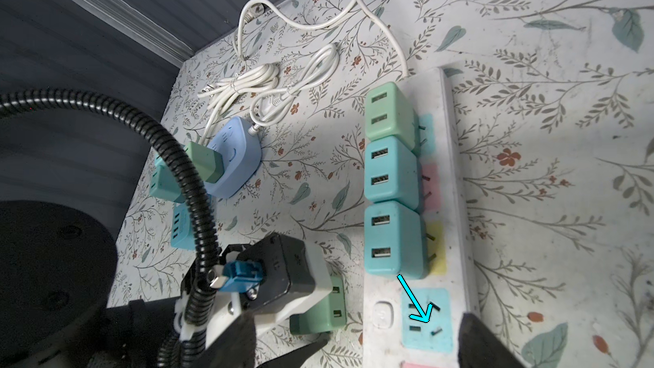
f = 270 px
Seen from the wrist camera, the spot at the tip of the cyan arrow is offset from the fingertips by 4.7 centimetres right.
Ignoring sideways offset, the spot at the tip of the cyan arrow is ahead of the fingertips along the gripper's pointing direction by 5.5 centimetres.
